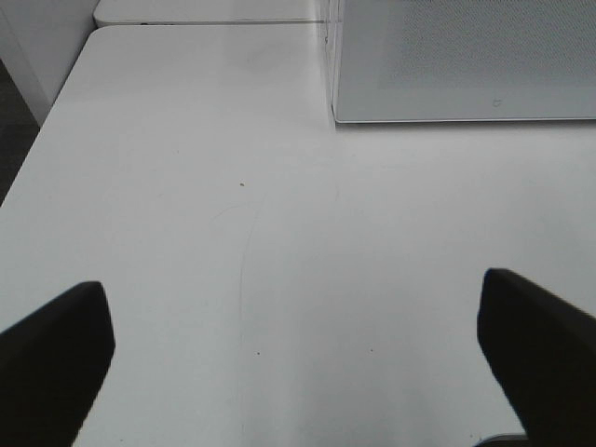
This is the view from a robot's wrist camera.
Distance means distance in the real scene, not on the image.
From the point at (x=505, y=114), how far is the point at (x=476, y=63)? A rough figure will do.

8 cm

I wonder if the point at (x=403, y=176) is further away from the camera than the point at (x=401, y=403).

yes

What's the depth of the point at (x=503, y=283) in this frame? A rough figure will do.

11 cm

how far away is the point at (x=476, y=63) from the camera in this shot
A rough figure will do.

47 cm

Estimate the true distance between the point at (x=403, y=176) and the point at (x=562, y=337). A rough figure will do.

41 cm

